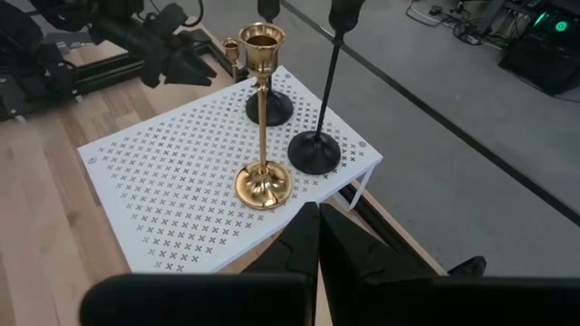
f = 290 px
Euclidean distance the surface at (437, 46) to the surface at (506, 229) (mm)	1640
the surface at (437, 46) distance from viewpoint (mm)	2433
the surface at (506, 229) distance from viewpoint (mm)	1447
